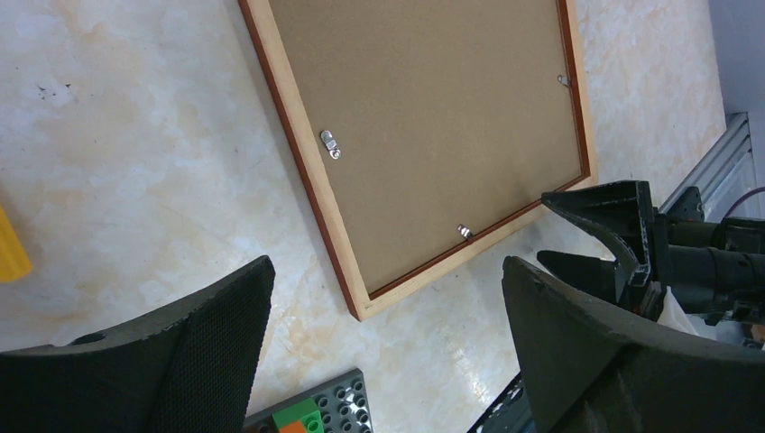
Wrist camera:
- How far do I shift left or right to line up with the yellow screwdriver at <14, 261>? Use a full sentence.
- Centering the tool tip on the yellow screwdriver at <14, 261> calls for a sideways translation of 20.2 cm left.
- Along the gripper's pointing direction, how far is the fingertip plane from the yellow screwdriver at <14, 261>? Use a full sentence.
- The approach-axis offset between the TCP and the yellow screwdriver at <14, 261> is 3.4 cm.
